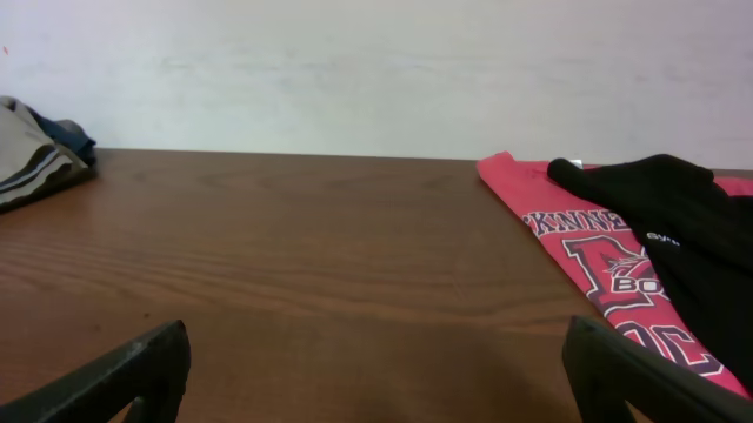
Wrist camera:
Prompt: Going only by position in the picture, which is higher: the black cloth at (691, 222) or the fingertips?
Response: The black cloth at (691, 222) is higher in the picture.

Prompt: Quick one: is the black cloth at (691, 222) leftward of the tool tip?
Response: nope

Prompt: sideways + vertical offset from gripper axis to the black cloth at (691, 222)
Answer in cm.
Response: It's 32.4 cm right and 10.1 cm down.

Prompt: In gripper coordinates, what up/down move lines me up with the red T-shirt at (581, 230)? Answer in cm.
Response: Shift 12.2 cm down.

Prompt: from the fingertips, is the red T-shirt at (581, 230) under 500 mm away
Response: yep

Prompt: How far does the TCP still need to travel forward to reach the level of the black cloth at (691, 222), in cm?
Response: 27.7 cm in the pointing direction.

